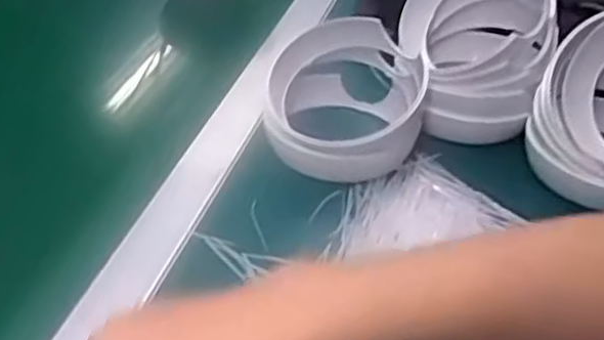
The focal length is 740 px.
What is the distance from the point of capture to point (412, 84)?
1.941ft

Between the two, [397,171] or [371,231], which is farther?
[397,171]

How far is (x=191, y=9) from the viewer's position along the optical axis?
2.743ft

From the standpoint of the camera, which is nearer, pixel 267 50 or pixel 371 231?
pixel 371 231

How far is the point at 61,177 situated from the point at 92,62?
0.164m

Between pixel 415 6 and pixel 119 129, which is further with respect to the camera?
pixel 119 129

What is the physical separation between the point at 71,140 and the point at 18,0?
19.0cm

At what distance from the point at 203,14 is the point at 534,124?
1.374ft

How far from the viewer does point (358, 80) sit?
2.051 ft

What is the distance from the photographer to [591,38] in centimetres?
54.2

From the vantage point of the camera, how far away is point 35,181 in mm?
904

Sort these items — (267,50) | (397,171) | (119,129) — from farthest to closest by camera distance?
(119,129), (267,50), (397,171)

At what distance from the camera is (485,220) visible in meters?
0.533

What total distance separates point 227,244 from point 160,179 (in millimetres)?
466

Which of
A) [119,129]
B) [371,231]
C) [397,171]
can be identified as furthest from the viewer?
[119,129]

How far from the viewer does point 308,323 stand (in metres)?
0.295

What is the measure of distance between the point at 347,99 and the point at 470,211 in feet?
0.510

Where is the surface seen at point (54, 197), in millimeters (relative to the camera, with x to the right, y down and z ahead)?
(-315, 36, 923)

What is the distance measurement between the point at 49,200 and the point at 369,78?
1.626 feet

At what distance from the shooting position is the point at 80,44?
82.8cm

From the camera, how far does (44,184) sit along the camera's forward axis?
910mm

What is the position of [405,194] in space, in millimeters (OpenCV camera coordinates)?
(72, 16, 542)

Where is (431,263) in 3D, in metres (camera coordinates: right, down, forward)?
(0.055, 0.040, 0.334)
